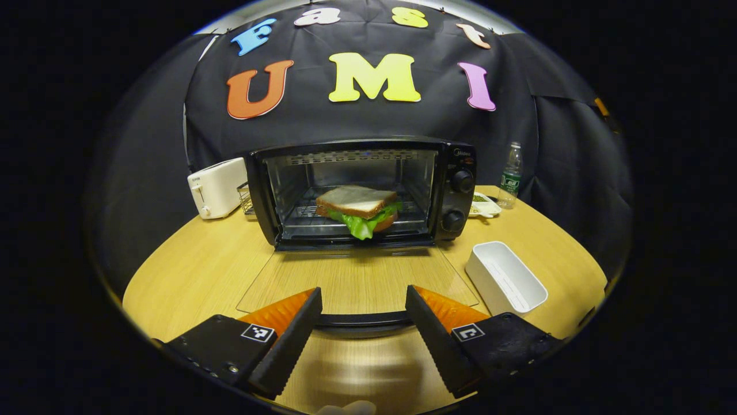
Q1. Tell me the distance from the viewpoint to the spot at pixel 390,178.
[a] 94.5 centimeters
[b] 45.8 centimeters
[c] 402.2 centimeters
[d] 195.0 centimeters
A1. b

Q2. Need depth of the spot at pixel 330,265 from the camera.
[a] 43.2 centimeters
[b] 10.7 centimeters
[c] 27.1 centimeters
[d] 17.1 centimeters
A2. c

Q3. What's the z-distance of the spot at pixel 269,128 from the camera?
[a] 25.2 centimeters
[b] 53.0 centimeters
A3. b

